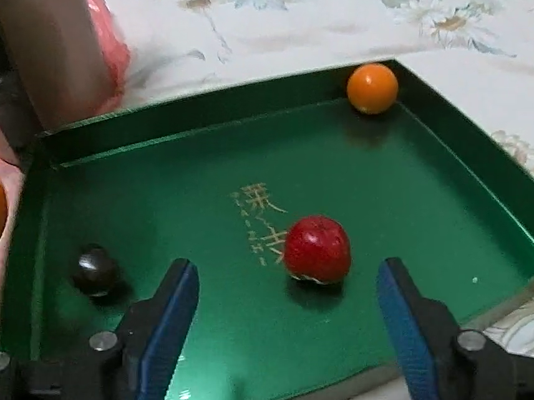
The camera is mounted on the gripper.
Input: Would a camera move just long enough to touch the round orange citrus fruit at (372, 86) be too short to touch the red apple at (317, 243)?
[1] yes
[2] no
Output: [2] no
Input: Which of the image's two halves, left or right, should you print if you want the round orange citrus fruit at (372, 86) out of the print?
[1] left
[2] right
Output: [1] left
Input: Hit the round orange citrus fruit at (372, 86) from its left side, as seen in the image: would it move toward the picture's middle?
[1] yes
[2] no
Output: [2] no
